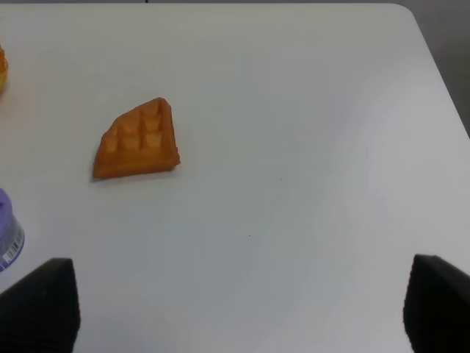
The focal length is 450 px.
bakery pixel = (x=138, y=140)
